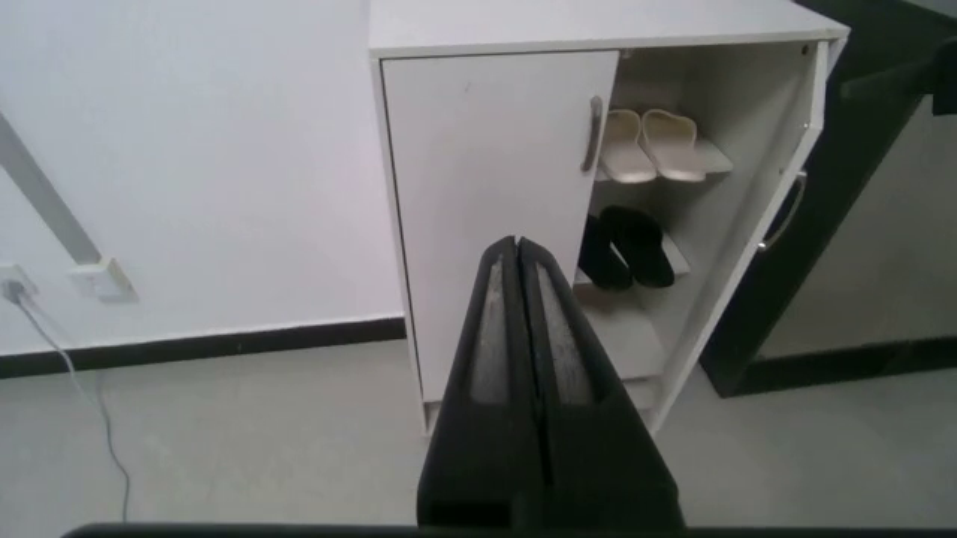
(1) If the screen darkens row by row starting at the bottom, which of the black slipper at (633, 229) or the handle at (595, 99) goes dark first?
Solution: The black slipper.
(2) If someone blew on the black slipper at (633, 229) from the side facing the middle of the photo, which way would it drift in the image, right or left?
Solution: Right.
